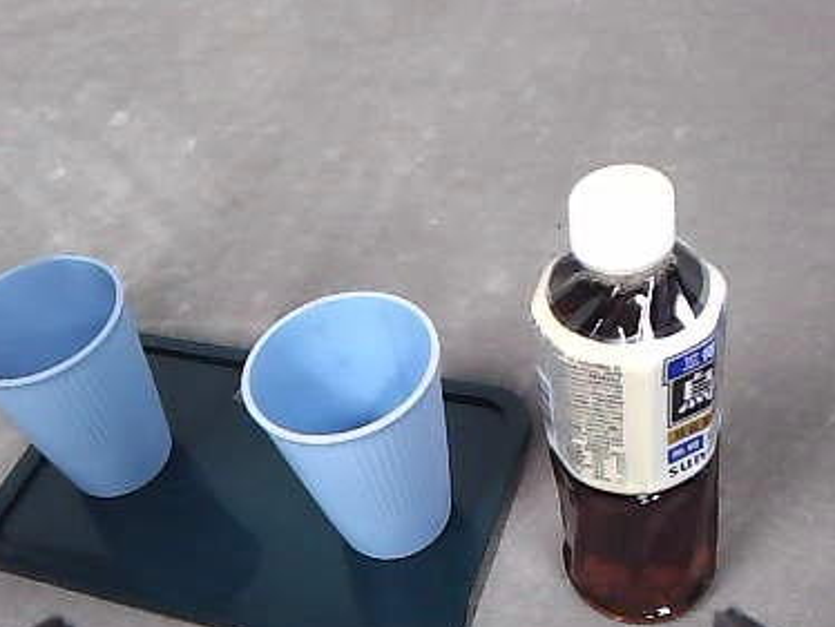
will need to grip the brown bottle, how wide is it
[a] 31mm [b] 110mm [c] 58mm
[c]
How far does the brown bottle lie from the point of view of this shot?
[a] 486mm [b] 317mm
[b]
